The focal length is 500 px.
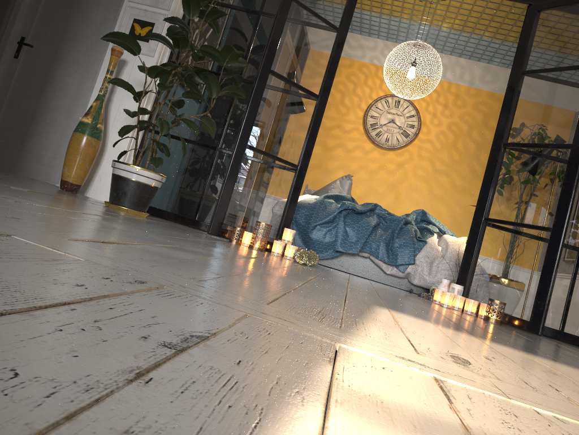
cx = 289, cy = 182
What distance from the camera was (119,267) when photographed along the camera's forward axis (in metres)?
0.94

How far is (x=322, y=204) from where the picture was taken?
424cm

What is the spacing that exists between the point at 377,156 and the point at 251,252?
12.8 ft

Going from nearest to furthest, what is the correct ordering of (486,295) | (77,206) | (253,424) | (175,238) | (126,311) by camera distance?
(253,424), (126,311), (175,238), (77,206), (486,295)

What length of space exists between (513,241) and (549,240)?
9.5 inches

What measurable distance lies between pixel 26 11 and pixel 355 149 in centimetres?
392

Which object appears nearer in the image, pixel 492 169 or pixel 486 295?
pixel 486 295

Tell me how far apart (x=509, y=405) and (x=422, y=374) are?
13 cm

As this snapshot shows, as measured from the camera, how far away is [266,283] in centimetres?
142

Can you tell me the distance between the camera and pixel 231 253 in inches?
88.6

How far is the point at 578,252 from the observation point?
3454 mm

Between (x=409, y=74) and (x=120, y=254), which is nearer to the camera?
(x=120, y=254)

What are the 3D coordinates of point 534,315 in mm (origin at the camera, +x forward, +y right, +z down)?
(3061, 1496, 809)

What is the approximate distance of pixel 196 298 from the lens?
0.86 meters

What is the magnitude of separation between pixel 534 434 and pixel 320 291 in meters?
1.10

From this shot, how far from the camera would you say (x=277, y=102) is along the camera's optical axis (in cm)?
357

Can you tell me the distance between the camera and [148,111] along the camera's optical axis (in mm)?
3191

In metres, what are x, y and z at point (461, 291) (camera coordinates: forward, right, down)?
(3.37, 1.16, 0.73)

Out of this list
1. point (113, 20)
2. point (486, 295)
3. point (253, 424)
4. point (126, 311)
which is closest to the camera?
point (253, 424)

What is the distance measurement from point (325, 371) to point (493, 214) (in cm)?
318

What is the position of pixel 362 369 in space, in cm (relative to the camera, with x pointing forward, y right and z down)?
(70, 10, 26)

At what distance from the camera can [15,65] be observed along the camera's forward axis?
445 cm

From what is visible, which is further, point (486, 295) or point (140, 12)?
point (140, 12)
